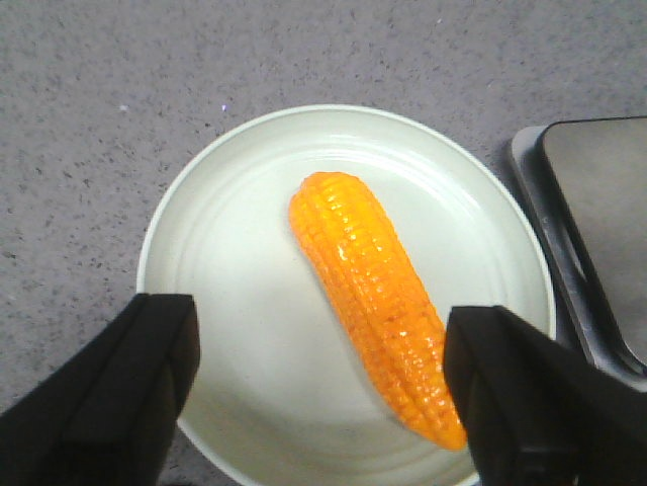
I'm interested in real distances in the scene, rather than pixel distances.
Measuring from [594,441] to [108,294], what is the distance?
0.221 m

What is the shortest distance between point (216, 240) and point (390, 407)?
0.380 ft

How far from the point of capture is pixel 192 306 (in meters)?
0.104

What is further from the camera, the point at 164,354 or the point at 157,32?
the point at 157,32

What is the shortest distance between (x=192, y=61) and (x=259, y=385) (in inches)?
7.90

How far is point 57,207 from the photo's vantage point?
256mm

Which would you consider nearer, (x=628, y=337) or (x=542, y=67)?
(x=628, y=337)

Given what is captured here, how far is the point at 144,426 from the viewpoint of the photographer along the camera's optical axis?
7.6 cm

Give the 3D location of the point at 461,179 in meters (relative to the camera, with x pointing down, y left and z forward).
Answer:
(-0.023, -0.078, 0.281)

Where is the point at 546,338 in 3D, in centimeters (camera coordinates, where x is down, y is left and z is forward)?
(2.1, -4.0, 8.9)

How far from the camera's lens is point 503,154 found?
316 millimetres

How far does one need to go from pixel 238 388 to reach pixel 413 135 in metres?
0.163

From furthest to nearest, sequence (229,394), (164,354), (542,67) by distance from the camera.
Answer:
(542,67) → (229,394) → (164,354)

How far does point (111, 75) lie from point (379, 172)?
0.170 meters

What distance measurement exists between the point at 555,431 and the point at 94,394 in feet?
0.229

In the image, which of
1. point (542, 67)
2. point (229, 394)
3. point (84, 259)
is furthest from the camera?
point (542, 67)

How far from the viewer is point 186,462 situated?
0.214 meters

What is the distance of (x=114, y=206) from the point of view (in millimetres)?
261

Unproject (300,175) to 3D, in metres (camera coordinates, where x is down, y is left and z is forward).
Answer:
(-0.025, 0.013, 0.277)

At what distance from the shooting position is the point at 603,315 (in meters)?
0.245

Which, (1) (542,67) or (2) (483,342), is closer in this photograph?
(2) (483,342)

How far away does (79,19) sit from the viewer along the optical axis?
1.031ft

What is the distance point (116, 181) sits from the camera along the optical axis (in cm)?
26.7
